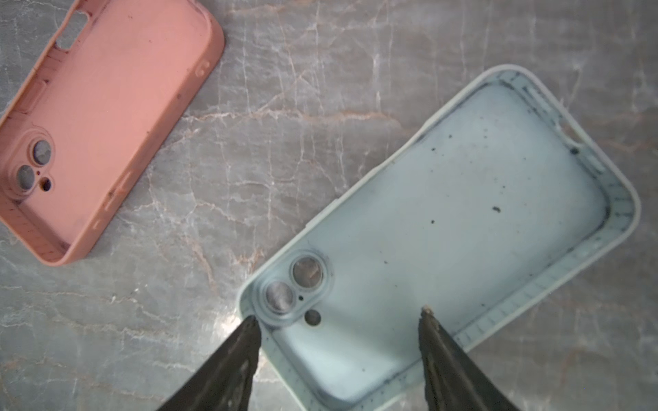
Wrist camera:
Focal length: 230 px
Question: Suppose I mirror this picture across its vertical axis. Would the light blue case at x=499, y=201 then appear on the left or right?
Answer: Left.

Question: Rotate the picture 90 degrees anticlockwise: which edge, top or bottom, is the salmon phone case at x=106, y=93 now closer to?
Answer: Bottom.

